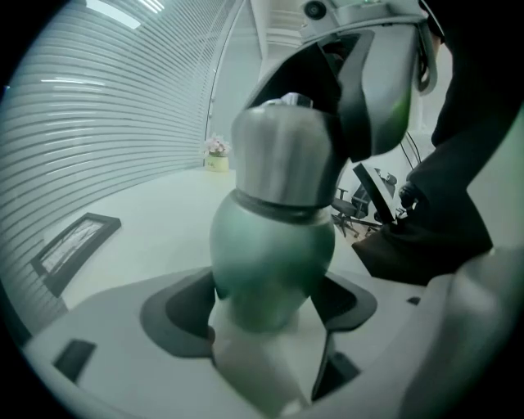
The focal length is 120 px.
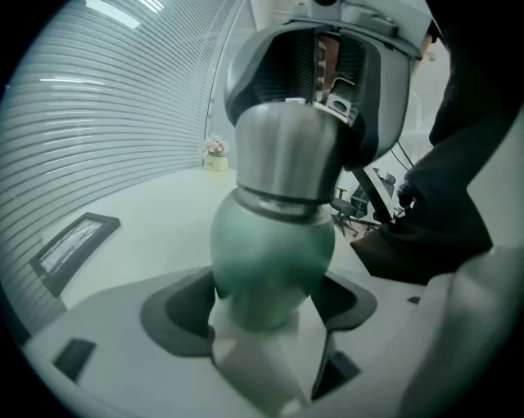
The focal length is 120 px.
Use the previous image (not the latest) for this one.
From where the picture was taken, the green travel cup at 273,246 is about 57 mm away.
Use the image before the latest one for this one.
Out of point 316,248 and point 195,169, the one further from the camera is point 195,169.
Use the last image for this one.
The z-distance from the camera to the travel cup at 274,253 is 51 mm.
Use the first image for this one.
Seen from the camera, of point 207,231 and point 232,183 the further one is point 232,183.
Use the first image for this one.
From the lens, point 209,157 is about 563 mm away.
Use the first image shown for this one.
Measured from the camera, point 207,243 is 161 mm away.
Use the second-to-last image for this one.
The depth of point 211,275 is 93 mm.
